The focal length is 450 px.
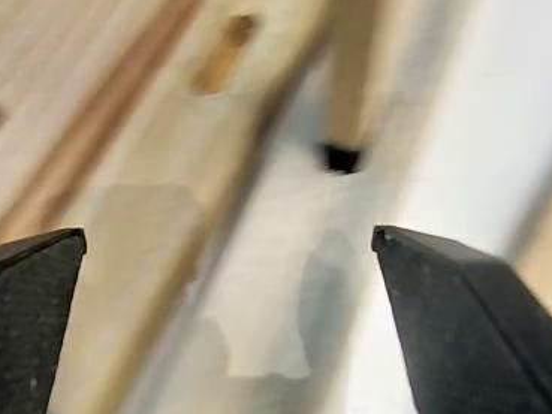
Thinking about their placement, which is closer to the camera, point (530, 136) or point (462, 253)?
point (462, 253)

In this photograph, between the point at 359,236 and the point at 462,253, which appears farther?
the point at 359,236

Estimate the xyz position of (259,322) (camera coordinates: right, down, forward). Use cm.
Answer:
(-0.4, 2.8, 11.0)

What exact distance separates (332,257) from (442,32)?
0.280 ft

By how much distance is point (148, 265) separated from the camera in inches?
4.34

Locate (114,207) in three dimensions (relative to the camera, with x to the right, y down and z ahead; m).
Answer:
(-0.042, 0.000, 0.117)

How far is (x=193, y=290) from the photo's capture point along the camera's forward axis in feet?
0.375

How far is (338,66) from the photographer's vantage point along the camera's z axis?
0.098m

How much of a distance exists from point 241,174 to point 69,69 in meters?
0.061

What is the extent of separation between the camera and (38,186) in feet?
0.392

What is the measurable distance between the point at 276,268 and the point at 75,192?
5.7cm

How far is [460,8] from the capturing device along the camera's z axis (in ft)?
0.505

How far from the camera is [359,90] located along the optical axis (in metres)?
0.104

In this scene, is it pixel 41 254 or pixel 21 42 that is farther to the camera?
pixel 21 42

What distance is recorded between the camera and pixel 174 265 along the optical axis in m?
0.111

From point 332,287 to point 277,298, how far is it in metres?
0.014

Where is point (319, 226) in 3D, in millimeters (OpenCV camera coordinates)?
(11, 5, 119)

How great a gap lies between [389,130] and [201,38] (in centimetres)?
6.1

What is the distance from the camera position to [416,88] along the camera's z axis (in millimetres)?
138

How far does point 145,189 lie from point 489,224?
0.323ft

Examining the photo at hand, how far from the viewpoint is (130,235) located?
0.372 feet
